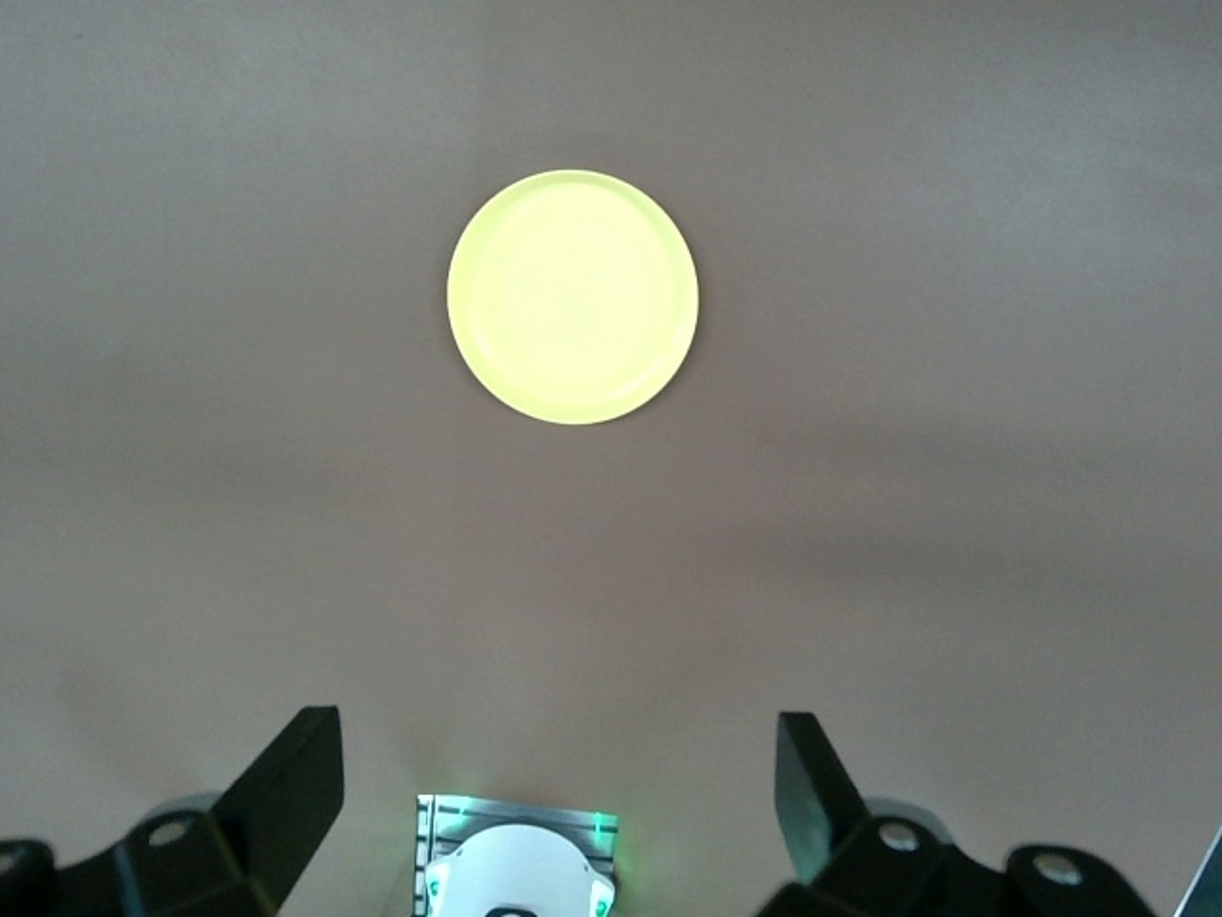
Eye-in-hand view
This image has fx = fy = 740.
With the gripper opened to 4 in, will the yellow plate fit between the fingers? no
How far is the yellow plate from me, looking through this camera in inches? approximately 22.1 in
